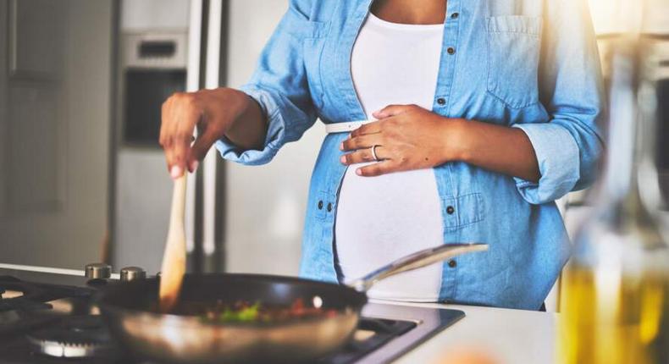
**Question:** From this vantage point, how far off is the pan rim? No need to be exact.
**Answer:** 124 centimeters.

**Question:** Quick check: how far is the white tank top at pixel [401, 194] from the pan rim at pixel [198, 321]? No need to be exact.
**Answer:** 82 centimeters.

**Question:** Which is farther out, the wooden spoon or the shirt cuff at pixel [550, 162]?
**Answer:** The shirt cuff.

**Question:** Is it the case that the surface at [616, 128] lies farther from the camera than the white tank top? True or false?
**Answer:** False.

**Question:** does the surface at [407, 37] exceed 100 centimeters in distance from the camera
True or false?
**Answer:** True.

